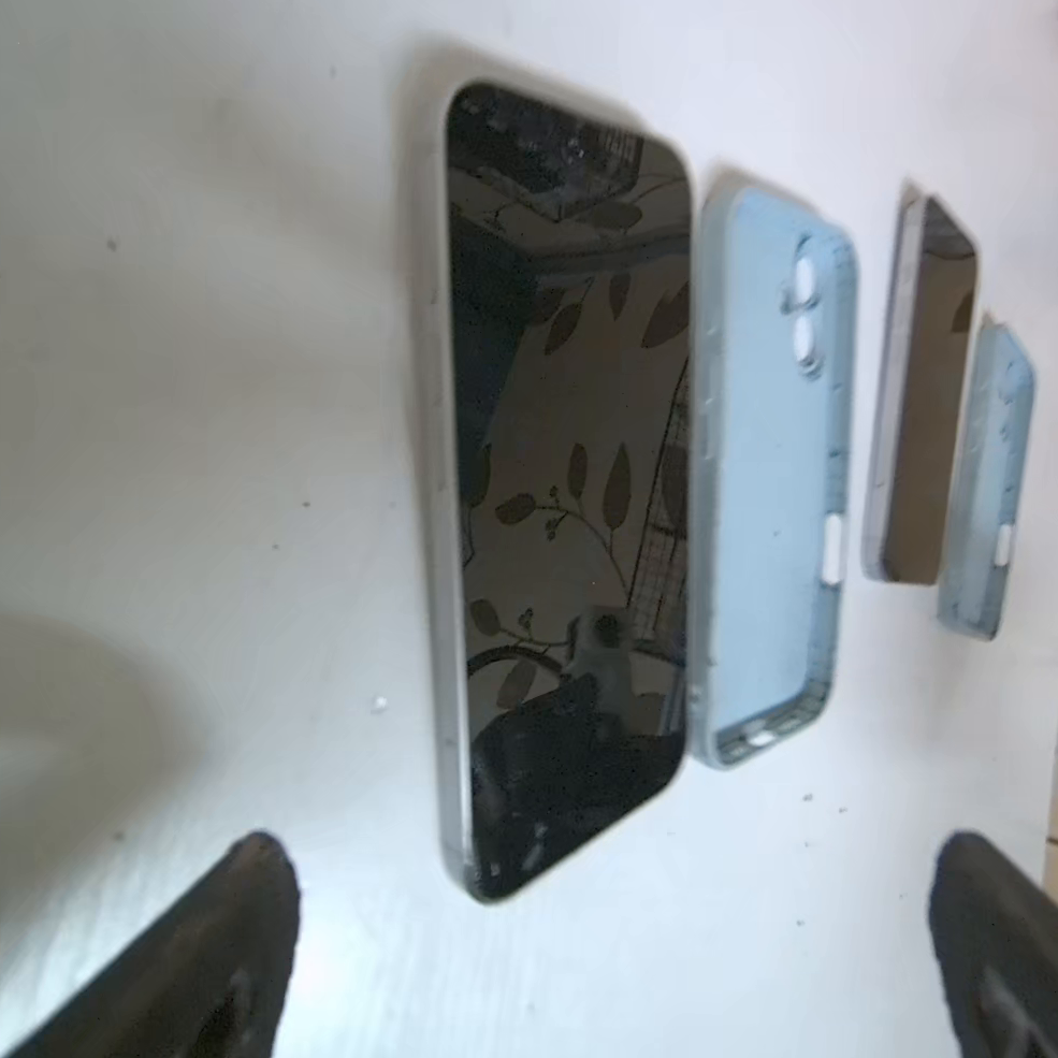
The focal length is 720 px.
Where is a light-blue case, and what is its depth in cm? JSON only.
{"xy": [773, 402], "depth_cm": 21.8}
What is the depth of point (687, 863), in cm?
20.3
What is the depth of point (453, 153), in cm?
12.4
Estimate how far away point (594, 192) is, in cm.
14.9
